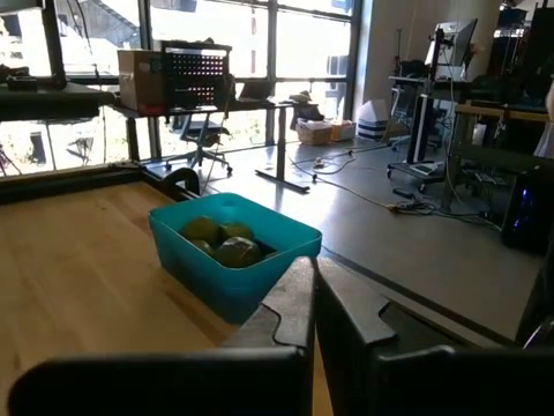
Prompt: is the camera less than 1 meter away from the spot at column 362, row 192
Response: no

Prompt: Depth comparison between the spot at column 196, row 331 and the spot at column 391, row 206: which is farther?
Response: the spot at column 391, row 206

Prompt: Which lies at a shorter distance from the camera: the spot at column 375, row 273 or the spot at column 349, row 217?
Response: the spot at column 375, row 273

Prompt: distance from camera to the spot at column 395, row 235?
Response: 2.58 meters

